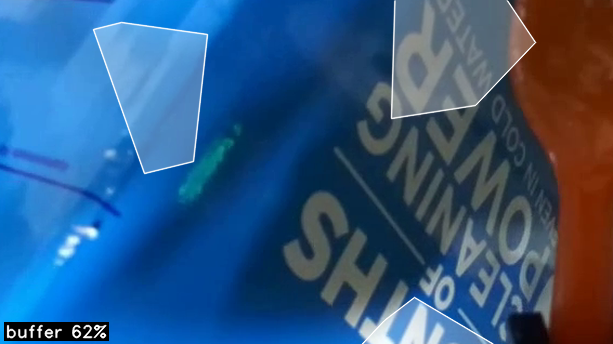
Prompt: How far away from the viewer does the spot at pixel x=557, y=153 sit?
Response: 6.1 inches

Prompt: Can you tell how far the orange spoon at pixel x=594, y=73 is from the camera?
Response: 5.9 inches

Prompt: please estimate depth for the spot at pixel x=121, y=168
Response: 5.7 inches

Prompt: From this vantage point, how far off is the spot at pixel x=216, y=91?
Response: 6.1 inches

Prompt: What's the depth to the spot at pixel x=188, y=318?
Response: 6.1 inches

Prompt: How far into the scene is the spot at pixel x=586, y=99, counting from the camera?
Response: 6.0 inches

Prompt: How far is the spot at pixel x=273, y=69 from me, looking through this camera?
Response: 6.5 inches

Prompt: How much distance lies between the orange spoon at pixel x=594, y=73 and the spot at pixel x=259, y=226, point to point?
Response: 2.9 inches

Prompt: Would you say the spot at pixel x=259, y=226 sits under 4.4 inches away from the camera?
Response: no

